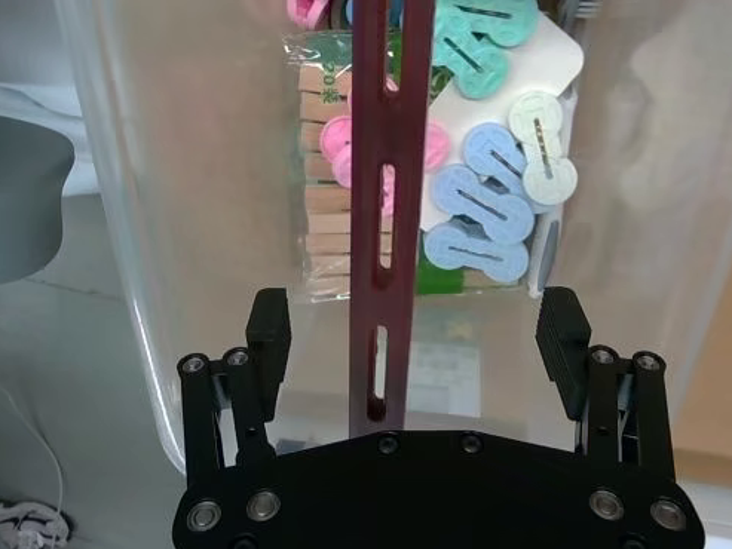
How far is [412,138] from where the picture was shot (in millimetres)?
141

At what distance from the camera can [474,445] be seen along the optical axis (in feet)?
0.41

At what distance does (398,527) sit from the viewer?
0.357 ft

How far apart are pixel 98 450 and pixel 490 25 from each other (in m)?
1.38

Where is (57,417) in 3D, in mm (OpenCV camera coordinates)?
(-691, 320, 1321)

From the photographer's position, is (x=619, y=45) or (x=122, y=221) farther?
(x=619, y=45)

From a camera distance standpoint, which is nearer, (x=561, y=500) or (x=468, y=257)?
(x=561, y=500)

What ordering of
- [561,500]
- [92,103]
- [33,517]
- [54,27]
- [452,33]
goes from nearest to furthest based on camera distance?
[561,500], [92,103], [452,33], [54,27], [33,517]

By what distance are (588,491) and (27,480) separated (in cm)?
166.9

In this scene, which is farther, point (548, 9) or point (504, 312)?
point (504, 312)

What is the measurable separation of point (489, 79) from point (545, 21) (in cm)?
3.5

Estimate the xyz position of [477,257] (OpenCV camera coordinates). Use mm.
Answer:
(57, -9, 300)

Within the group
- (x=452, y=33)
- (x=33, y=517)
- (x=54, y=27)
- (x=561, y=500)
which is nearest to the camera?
(x=561, y=500)

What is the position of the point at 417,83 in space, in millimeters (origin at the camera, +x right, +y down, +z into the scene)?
(12, -45, 134)

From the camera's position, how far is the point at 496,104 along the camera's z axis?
0.879 ft

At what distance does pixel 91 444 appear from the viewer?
1.34 metres

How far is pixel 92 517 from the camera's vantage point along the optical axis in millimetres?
1485

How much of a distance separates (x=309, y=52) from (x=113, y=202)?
0.13m

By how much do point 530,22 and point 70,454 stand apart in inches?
57.41

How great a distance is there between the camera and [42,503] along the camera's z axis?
1497mm

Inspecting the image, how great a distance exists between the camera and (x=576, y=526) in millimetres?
108

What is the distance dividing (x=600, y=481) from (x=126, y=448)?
1.39 meters

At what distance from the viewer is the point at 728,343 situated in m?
0.35
